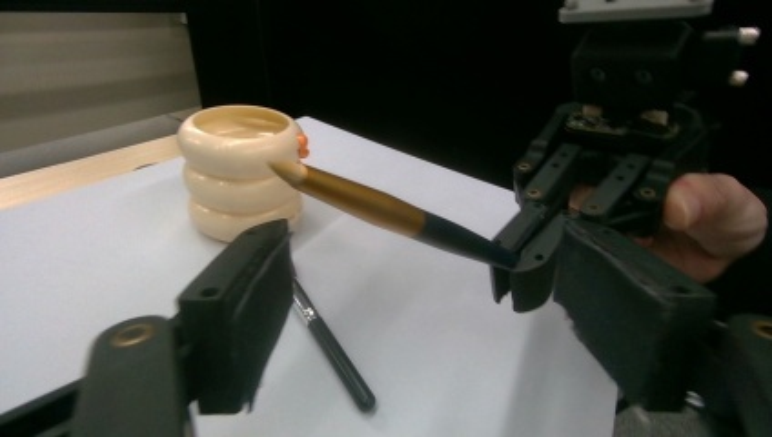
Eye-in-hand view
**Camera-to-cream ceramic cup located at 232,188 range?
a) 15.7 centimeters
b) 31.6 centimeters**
b

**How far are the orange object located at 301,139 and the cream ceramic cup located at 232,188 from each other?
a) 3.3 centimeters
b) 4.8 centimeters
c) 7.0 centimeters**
c

